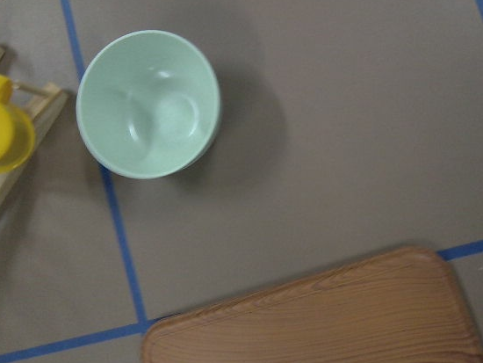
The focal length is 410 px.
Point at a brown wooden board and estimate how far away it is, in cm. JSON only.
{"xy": [383, 320], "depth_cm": 35.8}
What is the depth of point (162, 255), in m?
0.411
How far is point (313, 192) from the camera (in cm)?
38.8
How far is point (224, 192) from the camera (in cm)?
40.4
